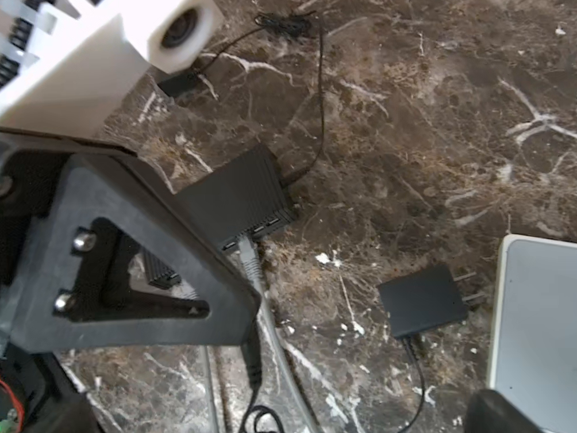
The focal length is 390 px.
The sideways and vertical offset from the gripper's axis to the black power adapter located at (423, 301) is 0.094 m right and 0.085 m down.
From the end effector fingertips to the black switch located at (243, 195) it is 0.240 m.
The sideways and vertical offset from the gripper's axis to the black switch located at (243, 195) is 0.029 m left and 0.061 m down.
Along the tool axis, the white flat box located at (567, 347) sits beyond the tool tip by 0.095 m.
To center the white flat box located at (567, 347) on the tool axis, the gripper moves 0.163 m right and 0.084 m down.
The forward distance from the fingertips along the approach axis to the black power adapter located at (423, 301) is 0.133 m.
